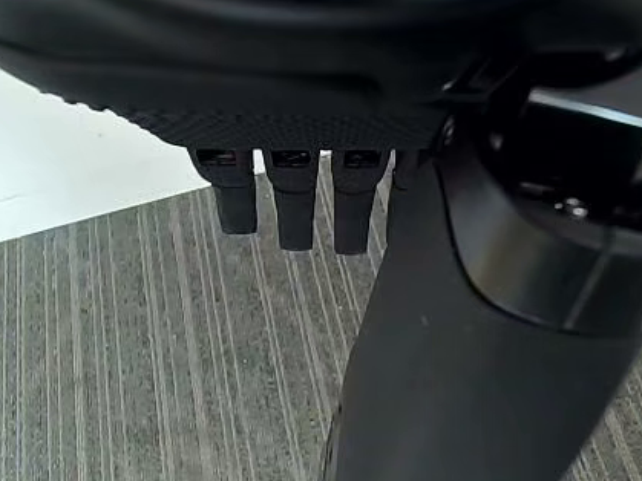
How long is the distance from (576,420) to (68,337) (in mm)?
708

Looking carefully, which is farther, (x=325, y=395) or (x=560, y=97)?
(x=325, y=395)

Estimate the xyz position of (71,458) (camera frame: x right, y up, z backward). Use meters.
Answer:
(-0.317, -0.277, -0.605)

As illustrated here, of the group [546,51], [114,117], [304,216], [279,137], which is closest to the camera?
[546,51]

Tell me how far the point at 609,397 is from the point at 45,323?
29.32 inches

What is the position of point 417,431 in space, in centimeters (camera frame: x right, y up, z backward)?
(1.7, -3.4, -8.2)

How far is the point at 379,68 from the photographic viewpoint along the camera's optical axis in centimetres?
5.9

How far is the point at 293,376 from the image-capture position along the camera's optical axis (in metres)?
0.61

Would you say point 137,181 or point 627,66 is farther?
point 137,181

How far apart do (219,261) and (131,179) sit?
0.561 ft

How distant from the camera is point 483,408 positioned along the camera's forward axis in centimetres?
7.4

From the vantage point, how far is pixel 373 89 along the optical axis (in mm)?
64

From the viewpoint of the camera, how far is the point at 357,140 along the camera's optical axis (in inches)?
3.05

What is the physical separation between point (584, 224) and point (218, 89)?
0.05 metres

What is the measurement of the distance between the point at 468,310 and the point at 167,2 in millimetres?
56

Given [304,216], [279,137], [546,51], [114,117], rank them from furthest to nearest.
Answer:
1. [114,117]
2. [304,216]
3. [279,137]
4. [546,51]

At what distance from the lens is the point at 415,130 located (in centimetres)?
7.3

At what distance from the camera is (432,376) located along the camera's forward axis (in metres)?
0.08

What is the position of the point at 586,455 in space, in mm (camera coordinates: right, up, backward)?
(305, -247, -534)

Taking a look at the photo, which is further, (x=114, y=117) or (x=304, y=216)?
(x=114, y=117)

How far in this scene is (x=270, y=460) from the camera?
58.5 centimetres

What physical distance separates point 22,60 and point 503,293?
0.07 metres

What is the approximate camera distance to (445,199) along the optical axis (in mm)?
68
